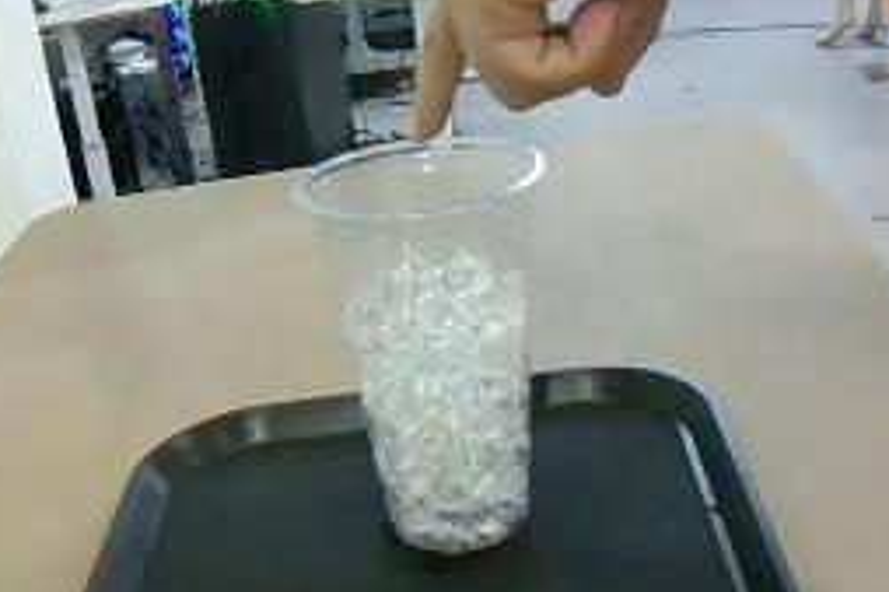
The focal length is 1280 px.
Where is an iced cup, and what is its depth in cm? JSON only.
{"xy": [428, 225], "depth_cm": 42.3}
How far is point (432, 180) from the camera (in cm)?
46.2
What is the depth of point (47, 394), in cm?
68.7
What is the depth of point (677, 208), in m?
0.785
